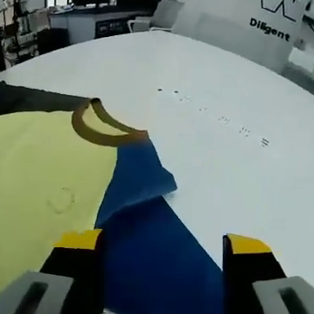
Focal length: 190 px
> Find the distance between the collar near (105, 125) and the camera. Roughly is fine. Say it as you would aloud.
Twenty-seven centimetres
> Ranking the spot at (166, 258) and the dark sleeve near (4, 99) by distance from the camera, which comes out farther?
The dark sleeve near (4, 99)
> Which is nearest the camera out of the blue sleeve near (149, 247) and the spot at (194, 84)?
The blue sleeve near (149, 247)
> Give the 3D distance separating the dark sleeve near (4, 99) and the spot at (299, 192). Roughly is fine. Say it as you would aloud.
Fifty-seven centimetres
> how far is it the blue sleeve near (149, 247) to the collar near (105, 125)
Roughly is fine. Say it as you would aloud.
Eighteen centimetres
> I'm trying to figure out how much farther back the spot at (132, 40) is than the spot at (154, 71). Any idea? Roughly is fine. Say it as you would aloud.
Twenty-one centimetres
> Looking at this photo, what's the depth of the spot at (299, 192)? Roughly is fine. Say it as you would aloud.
Twenty-three centimetres
